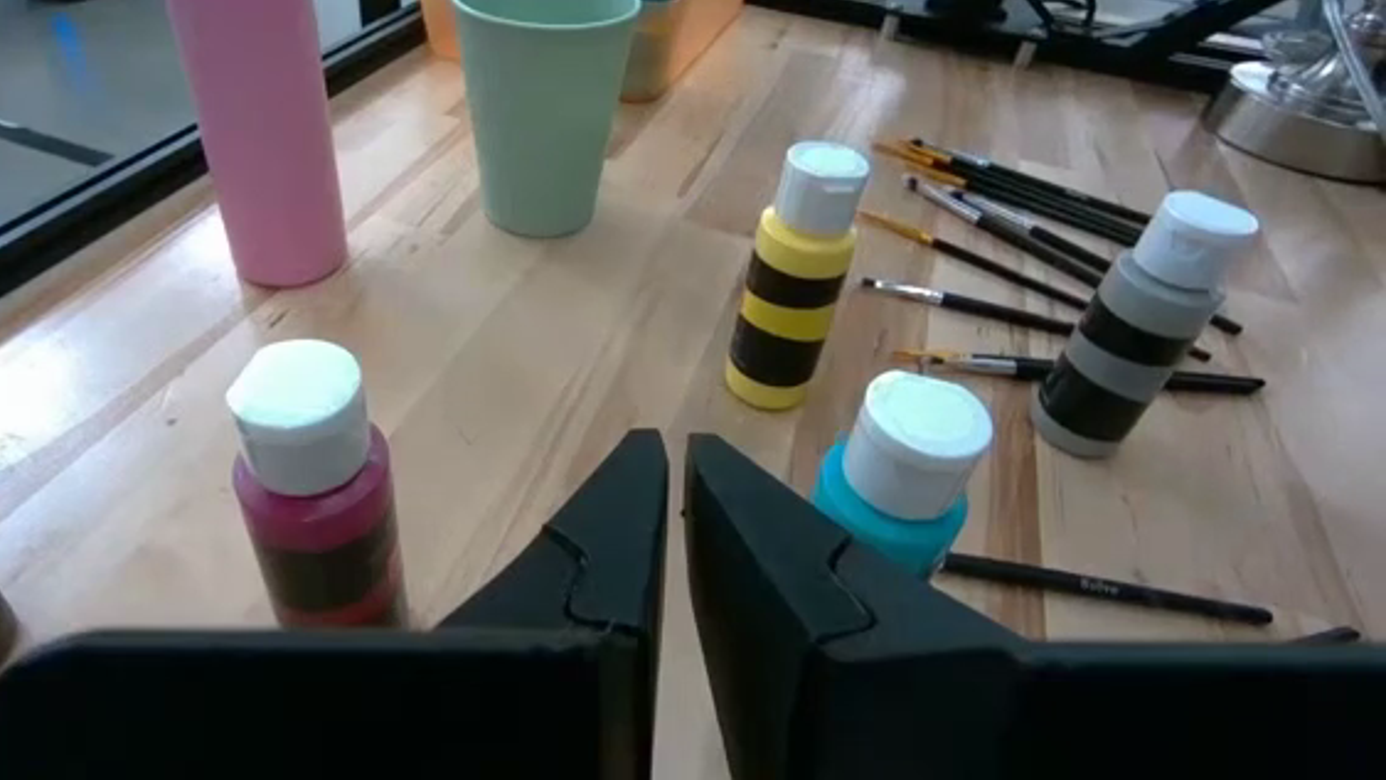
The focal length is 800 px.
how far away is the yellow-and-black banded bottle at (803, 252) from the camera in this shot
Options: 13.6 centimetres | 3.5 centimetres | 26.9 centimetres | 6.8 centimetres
26.9 centimetres
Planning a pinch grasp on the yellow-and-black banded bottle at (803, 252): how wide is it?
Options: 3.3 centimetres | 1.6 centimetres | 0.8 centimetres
3.3 centimetres
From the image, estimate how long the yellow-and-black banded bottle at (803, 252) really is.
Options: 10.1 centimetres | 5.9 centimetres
10.1 centimetres
